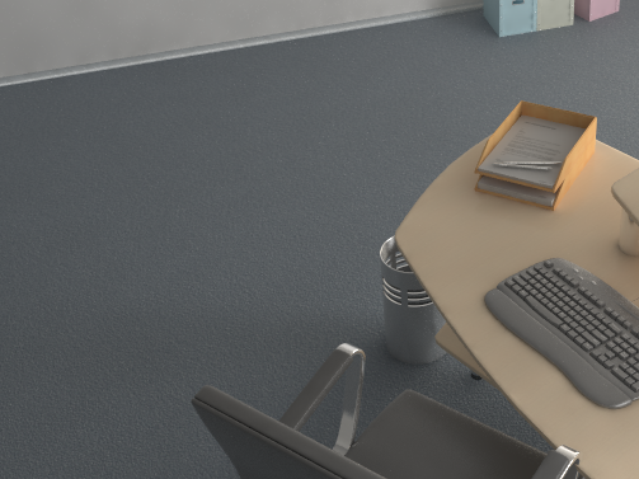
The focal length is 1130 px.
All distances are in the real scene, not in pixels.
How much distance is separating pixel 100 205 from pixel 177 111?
0.72 metres

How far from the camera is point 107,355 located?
3.72 m

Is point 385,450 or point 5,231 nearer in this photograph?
point 385,450

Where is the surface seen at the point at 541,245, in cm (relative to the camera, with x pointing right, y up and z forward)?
(56, -2, 280)

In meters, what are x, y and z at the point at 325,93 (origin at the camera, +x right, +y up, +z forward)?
(0.03, 0.65, 4.97)

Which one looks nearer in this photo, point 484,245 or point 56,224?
point 484,245

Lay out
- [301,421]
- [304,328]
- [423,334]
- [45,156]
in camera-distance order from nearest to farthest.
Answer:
[301,421] < [423,334] < [304,328] < [45,156]

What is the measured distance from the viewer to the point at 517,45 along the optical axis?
17.0ft

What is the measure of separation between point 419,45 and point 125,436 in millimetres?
2591

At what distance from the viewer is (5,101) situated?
5.16 meters

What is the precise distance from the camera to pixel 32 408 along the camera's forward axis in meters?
3.56

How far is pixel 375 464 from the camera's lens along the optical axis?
2544mm

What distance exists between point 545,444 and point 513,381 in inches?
35.0

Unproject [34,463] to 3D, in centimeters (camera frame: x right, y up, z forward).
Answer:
(-83, -65, 337)

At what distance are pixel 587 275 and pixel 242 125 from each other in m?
2.43

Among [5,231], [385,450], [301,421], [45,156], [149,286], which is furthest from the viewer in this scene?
[45,156]

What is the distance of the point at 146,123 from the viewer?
4.89 metres

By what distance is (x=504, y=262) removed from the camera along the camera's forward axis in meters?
2.76

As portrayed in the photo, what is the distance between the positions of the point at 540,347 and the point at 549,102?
2.45 m

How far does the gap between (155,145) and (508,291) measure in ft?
7.99

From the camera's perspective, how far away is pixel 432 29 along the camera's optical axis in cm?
537

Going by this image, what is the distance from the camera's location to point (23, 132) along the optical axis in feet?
16.1

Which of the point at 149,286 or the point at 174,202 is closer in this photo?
the point at 149,286
